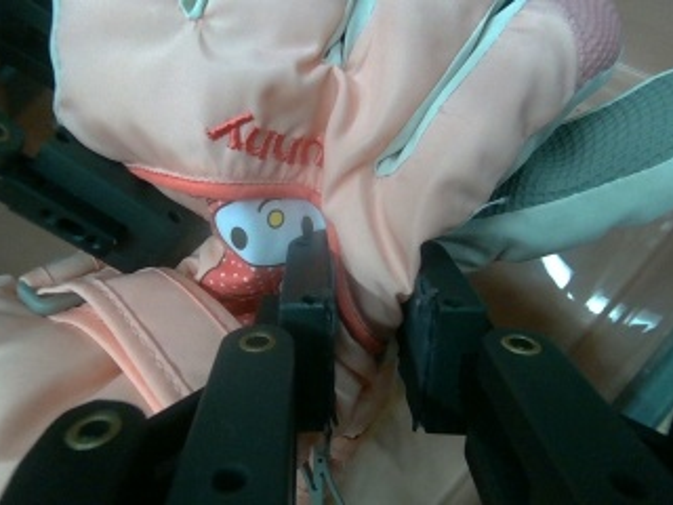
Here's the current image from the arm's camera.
far object pixel (266, 352) vs the glove at (272, 95) - The glove at (272, 95)
shallower of pixel (444, 379) and pixel (592, 411) - Pixel (592, 411)
pixel (251, 110) depth value - 90 mm
pixel (97, 68) distance to camera - 87 mm
pixel (474, 41) camera range - 78 mm
distance from camera to pixel (390, 64) - 78 mm
